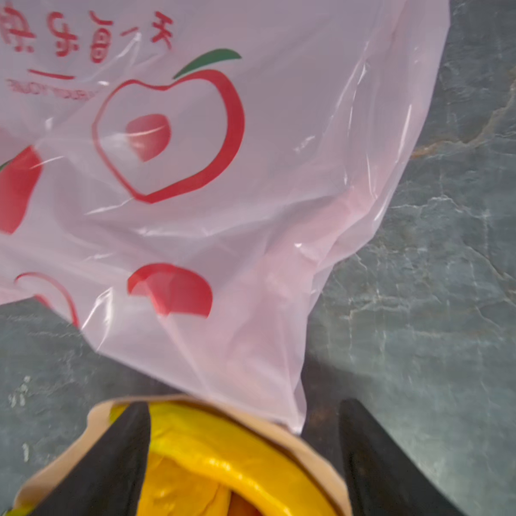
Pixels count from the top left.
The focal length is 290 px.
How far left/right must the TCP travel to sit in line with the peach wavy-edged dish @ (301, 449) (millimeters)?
Right 36mm
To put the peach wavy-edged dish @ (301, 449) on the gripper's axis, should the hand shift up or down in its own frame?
Down
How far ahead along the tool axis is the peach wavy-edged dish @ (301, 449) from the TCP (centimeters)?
Roughly 3.2cm
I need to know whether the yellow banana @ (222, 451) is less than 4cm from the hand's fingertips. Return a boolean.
False
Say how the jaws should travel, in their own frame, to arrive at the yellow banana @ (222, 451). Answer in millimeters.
Left 7mm; down 74mm; forward 33mm
